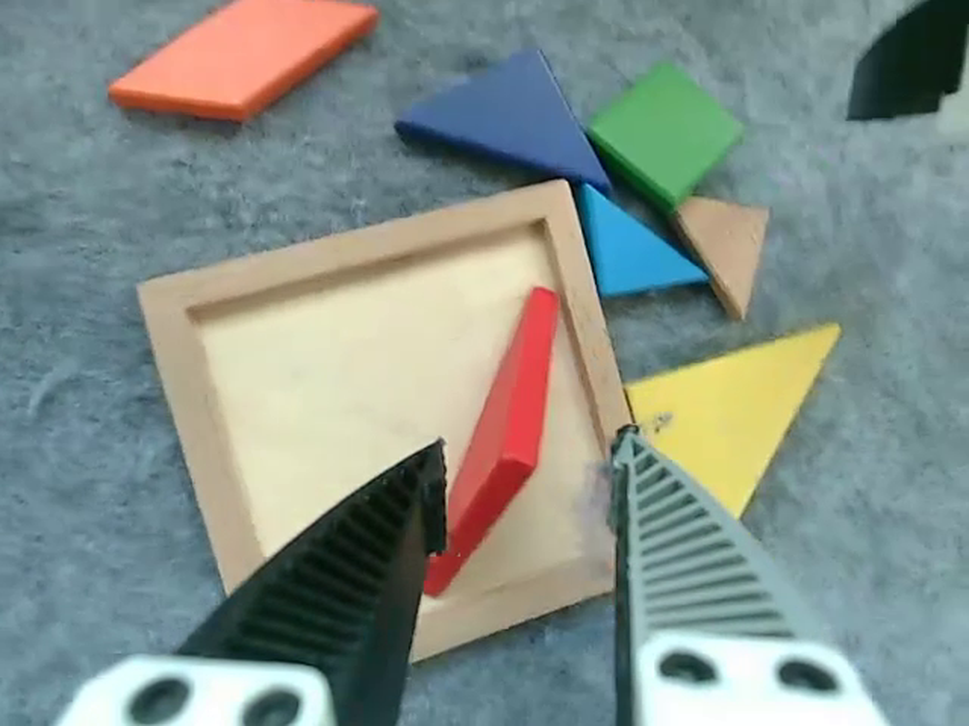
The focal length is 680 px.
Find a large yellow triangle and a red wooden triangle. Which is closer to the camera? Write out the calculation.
Large yellow triangle: pixel (735, 407), depth ≈ 20.2 cm
Red wooden triangle: pixel (507, 424), depth ≈ 15.5 cm
Depths: 15.5 < 20.2
Closer to the camera: red wooden triangle
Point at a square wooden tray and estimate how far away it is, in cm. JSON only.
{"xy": [176, 363], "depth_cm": 17.9}
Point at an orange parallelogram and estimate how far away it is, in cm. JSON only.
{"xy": [244, 53], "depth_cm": 18.3}
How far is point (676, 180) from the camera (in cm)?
19.6
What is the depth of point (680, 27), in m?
0.214
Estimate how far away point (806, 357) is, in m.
0.204
